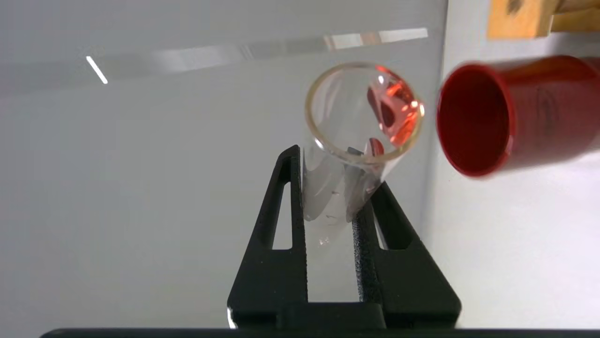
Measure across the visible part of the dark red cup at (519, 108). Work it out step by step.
Physical span ≈ 6.9 cm
Opposite edges: (515, 61), (524, 166)
Apparent span = √((524 - 515)² + (166 - 61)²) = 105 px
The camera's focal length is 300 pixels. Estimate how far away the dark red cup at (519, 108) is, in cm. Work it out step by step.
Depth = focal length · physical span / apparent span = 300 · 6.9 / 105 = 19.7 cm
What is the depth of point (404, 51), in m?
0.377
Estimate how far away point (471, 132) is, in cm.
25.3
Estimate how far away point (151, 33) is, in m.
0.332
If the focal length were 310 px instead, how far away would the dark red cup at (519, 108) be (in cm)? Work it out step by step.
Depth = focal length · physical span / apparent span = 310 · 6.9 / 105 = 20.4 cm
